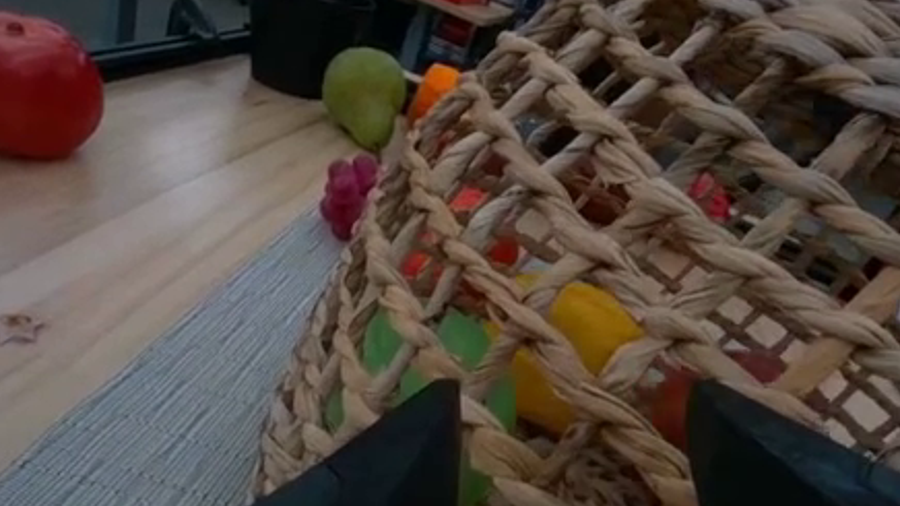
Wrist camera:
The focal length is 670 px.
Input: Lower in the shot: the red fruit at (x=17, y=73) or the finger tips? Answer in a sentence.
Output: The finger tips are lower in the shot.
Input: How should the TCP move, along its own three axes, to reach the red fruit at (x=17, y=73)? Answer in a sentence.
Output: Expressed in the hand's own frame, the displacement to the red fruit at (x=17, y=73) is 294 millimeters to the left, 44 millimeters up and 292 millimeters forward.
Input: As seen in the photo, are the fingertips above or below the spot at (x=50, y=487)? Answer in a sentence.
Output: The fingertips appear above the spot at (x=50, y=487) in the photo.
